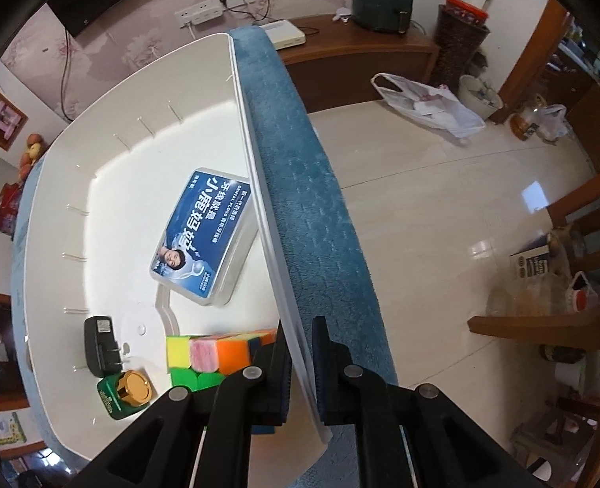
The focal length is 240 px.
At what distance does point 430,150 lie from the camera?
92.7 centimetres

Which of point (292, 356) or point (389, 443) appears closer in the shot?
point (389, 443)

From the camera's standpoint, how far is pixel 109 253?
193mm

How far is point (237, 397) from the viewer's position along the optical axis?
61mm

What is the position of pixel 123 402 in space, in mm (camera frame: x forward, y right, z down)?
(128, -147, 126)

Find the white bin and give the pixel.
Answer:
(252,174)

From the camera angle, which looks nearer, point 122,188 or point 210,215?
point 210,215

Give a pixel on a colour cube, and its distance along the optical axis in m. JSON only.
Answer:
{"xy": [220, 356], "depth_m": 0.102}

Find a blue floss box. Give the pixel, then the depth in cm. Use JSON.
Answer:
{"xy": [204, 231], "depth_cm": 14.8}

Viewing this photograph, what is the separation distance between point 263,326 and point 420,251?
810 mm

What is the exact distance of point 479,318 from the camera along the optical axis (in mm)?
685

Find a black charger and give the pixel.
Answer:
(100,346)

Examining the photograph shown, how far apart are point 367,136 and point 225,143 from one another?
3.010 ft

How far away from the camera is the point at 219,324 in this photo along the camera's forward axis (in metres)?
0.165

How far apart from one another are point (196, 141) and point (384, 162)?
0.874 m

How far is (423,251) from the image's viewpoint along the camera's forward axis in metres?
0.817

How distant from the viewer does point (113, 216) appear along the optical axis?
0.204 m

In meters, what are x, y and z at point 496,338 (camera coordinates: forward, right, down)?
(0.692, 0.805, 0.369)

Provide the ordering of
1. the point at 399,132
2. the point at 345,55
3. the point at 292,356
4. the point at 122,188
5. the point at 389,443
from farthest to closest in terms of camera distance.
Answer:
the point at 399,132 → the point at 345,55 → the point at 122,188 → the point at 292,356 → the point at 389,443

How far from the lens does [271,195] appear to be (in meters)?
0.187

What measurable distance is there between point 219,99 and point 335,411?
26.9cm
